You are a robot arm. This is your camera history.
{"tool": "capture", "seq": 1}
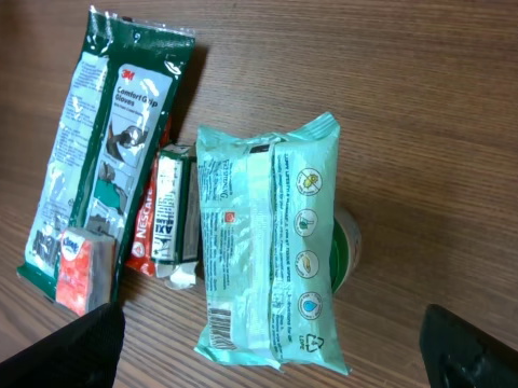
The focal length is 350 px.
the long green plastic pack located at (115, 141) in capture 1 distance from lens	330 mm
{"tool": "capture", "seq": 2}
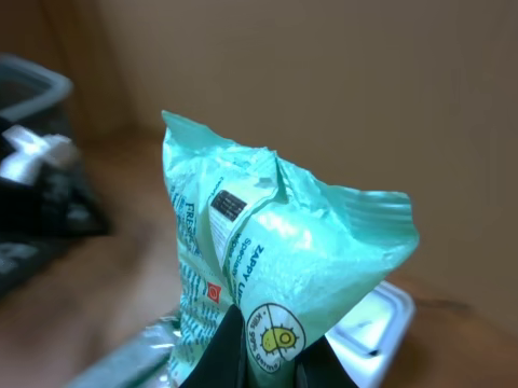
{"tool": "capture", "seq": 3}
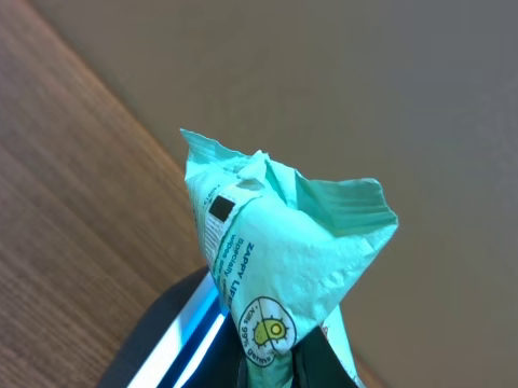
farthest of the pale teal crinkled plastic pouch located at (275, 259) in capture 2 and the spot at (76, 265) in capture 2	the spot at (76, 265) in capture 2
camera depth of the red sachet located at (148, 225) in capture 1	320 mm
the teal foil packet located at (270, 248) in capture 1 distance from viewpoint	169 mm
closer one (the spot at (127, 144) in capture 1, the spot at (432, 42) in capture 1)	the spot at (432, 42) in capture 1
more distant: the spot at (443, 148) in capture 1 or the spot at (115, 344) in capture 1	the spot at (443, 148) in capture 1
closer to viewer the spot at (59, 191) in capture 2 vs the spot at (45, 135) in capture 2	the spot at (59, 191) in capture 2
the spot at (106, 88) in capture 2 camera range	940 mm
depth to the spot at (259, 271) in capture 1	171 mm
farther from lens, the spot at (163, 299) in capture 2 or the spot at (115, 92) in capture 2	the spot at (115, 92) in capture 2
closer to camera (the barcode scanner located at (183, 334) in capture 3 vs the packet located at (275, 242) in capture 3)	the packet
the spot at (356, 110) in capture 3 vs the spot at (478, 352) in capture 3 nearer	the spot at (356, 110) in capture 3
